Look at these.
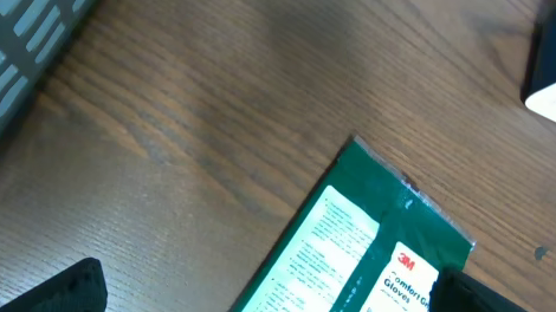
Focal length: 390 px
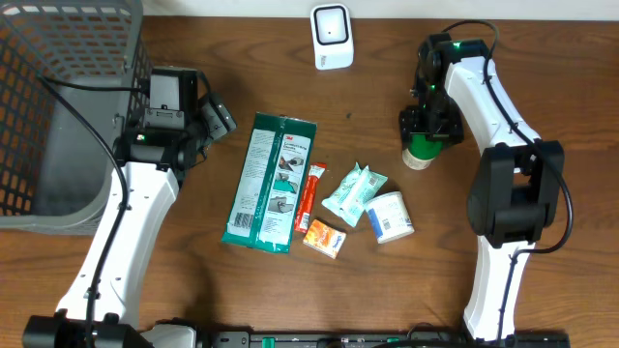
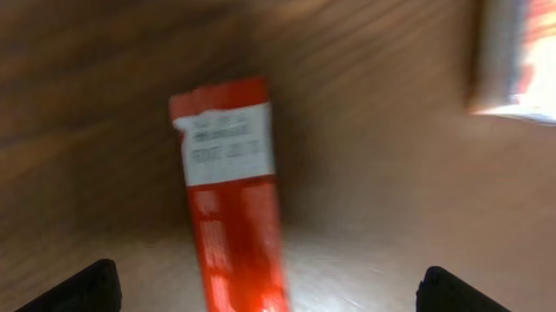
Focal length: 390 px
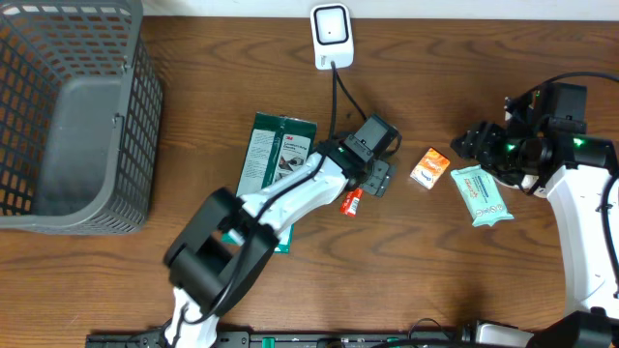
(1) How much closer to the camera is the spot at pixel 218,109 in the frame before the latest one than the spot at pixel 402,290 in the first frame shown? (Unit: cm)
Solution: 15.7 cm
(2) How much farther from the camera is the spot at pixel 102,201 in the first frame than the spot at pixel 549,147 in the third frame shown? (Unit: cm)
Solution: 10.0 cm
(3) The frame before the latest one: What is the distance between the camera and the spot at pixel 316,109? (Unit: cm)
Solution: Around 14.2 cm
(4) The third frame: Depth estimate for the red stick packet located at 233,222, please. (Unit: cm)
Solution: Around 13.1 cm
